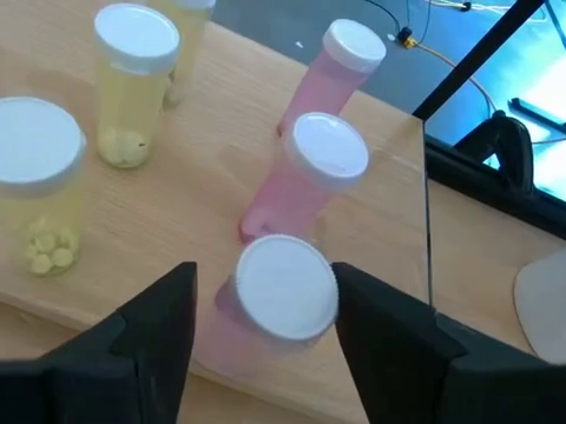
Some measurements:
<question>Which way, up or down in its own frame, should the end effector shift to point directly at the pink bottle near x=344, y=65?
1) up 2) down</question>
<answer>1) up</answer>
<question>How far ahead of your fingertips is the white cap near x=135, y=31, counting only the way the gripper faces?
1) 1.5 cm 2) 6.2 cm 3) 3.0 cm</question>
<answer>3) 3.0 cm</answer>
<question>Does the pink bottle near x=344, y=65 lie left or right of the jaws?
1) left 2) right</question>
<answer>2) right</answer>
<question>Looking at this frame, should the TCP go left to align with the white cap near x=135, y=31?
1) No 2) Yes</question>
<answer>2) Yes</answer>
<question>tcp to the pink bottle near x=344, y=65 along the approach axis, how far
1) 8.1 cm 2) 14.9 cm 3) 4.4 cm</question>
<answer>1) 8.1 cm</answer>
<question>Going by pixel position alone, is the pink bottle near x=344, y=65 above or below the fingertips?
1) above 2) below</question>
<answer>1) above</answer>
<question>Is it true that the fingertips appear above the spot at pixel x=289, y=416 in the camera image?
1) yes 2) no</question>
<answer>1) yes</answer>
